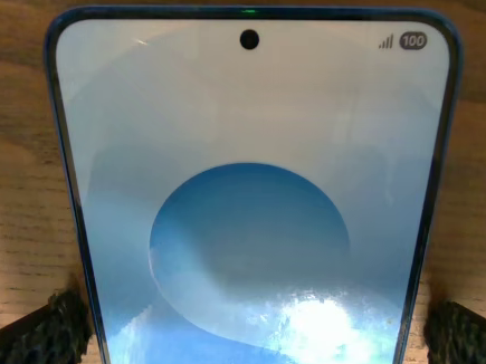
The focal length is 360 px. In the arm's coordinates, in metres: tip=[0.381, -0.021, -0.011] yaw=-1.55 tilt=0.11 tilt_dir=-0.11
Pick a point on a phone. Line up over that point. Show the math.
Phone: at (253, 118)
Spot straight below the gripper: (253, 321)
Error right in the image ≈ -0.001 m
Error up in the image ≈ 0.054 m
Image right, in the arm's axes = (cos(yaw), sin(yaw)) = (cos(-1.55), sin(-1.55)) = (0.021, -1.000)
Image up, in the arm's axes = (-sin(yaw), cos(yaw)) = (1.000, 0.021)
Move = error right × image right + error up × image up = -0.001 × (0.021, -1.000) + 0.054 × (1.000, 0.021) = (0.054, 0.002) m
New position = tip + move = (0.381, -0.021) + (0.054, 0.002) = (0.435, -0.019) m
Length of the move = √(0.054² + 0.002²) = 0.054 m
Lined up before moving (within 0.02 m)? 0.054 ≥ 0.02, so no
